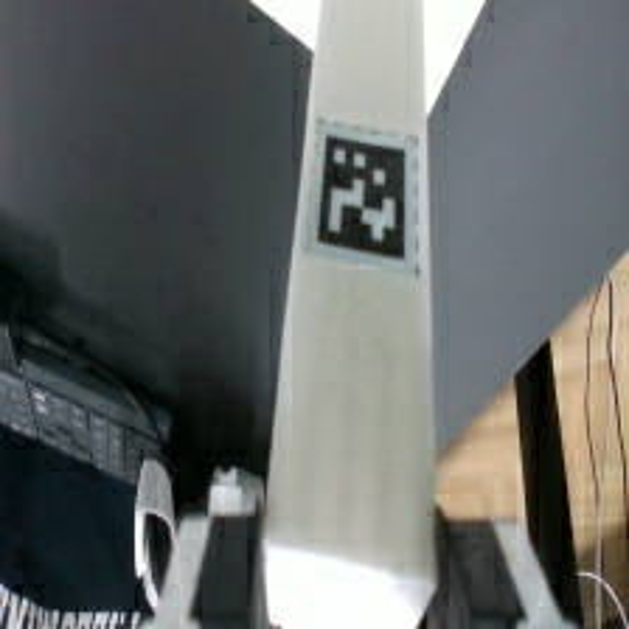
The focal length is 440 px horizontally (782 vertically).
**Question:** Looking at this photo, would you say the spot at pixel (588, 96) is nearer to the camera than the spot at pixel (220, 478)?
A: Yes B: No
**Answer:** A

**Question:** Depth to the spot at pixel (237, 428), please.
A: 48.1 cm B: 32.2 cm
**Answer:** A

**Question:** Depth comparison between the spot at pixel (563, 178) and the spot at pixel (475, 304): which is farther?
A: the spot at pixel (475, 304) B: the spot at pixel (563, 178)
**Answer:** A

**Question:** Quick sanity check: the spot at pixel (290, 136) more than 10 cm out from the camera?
A: No B: Yes
**Answer:** B

**Question:** What's the camera depth reading for the spot at pixel (164, 60)?
A: 58.1 cm B: 27.0 cm
**Answer:** B

